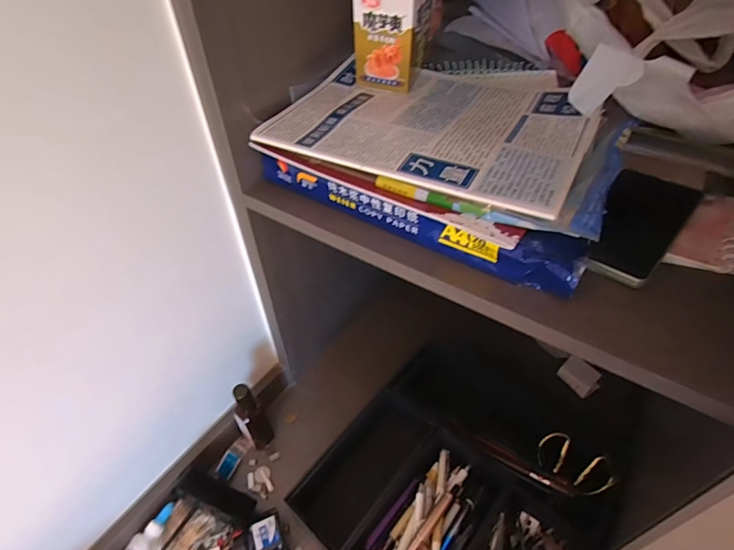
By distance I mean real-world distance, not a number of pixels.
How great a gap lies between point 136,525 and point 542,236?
1.986 ft

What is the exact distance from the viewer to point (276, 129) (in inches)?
16.51

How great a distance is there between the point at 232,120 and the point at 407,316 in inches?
18.12

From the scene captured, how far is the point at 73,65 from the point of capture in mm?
541

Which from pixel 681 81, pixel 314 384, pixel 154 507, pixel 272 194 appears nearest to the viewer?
pixel 681 81

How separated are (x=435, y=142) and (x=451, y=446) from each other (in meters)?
0.411

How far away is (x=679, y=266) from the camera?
36.4 cm

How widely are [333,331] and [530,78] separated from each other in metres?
0.484

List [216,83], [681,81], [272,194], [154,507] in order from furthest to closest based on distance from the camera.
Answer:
[154,507]
[272,194]
[216,83]
[681,81]

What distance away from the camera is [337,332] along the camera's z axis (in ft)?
2.457

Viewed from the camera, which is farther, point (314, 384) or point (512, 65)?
point (314, 384)

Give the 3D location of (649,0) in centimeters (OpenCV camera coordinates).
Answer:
(24.9, -24.2, 37.3)

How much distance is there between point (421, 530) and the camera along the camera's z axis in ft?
1.652

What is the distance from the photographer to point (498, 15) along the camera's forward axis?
21.87 inches

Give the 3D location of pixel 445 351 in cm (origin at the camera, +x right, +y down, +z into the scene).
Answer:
(12.4, 12.1, 66.9)

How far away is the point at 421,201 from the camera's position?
36.3cm

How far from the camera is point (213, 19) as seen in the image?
359 mm

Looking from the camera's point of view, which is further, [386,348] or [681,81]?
[386,348]

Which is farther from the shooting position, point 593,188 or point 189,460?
point 189,460

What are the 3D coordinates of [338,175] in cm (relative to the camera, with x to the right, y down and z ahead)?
(-2.7, -9.3, 39.5)

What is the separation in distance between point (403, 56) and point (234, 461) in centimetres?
59.0

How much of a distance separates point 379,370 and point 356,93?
0.476 metres

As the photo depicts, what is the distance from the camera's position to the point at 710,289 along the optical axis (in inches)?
14.02
